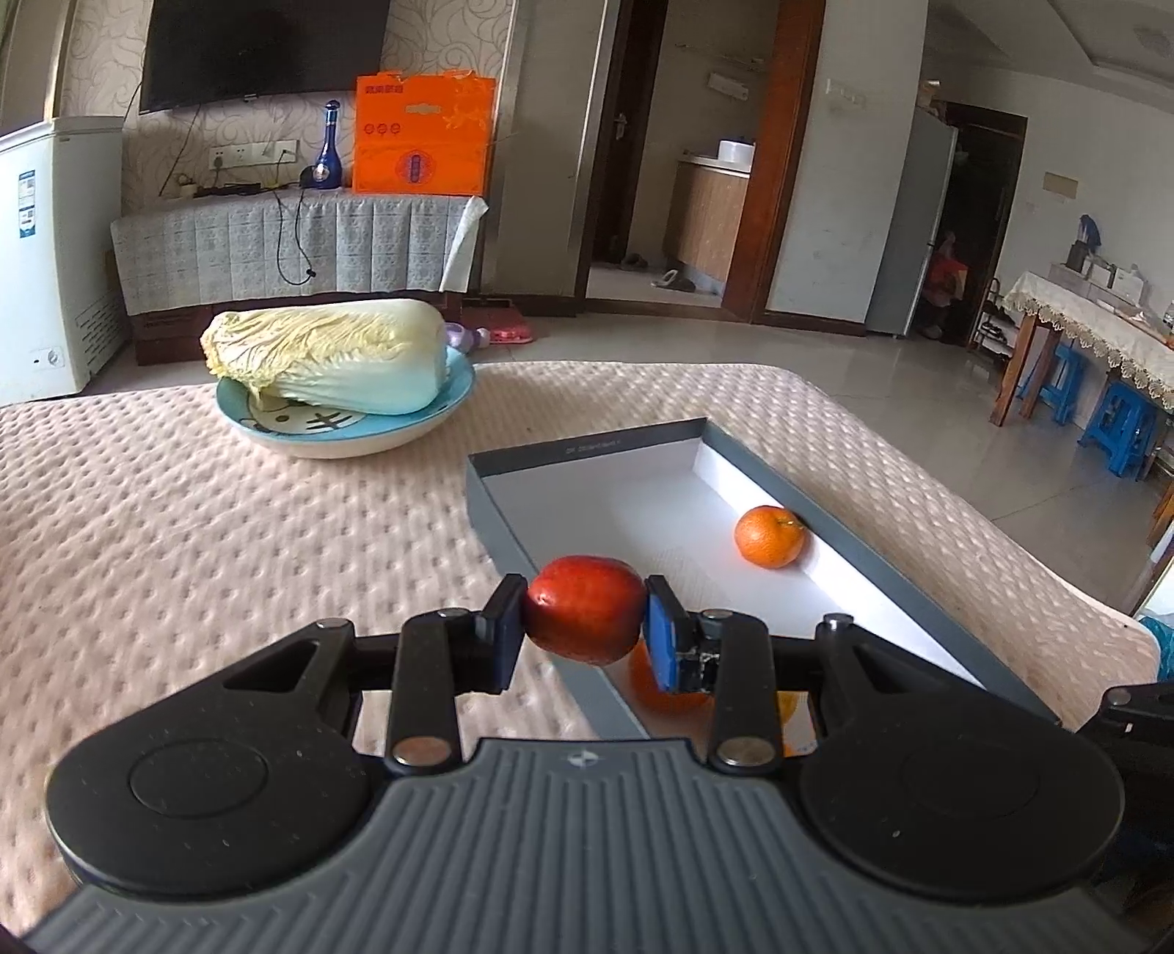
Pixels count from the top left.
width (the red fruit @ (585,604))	0.030 m
